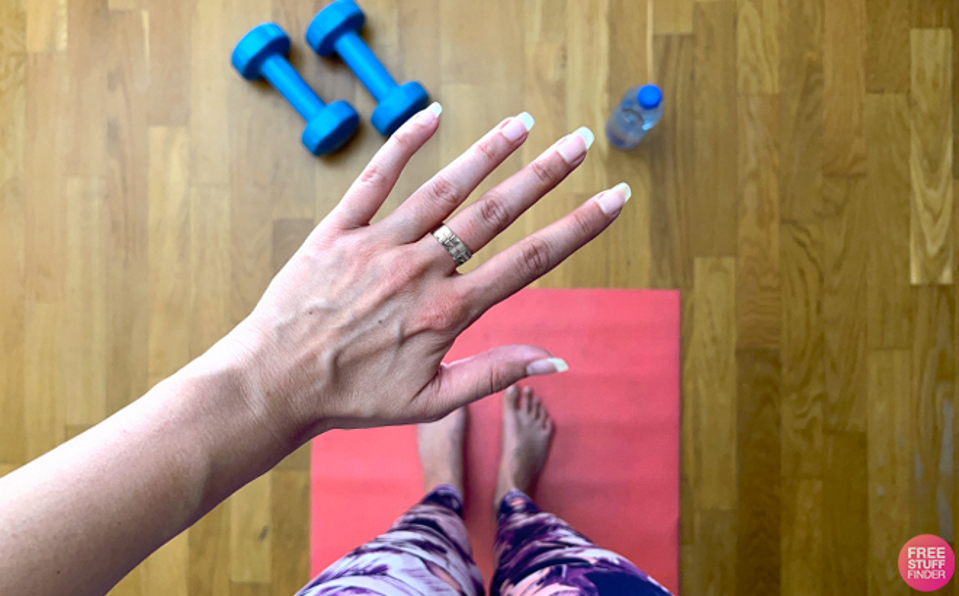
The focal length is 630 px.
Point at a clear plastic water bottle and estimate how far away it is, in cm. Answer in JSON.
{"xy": [634, 117], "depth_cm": 98.3}
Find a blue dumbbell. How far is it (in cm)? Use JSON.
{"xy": [294, 87], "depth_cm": 98.2}
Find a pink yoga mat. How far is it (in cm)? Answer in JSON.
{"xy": [584, 451], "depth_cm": 103.2}
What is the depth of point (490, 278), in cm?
65.1
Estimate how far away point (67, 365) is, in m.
1.052
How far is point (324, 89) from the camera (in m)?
1.028
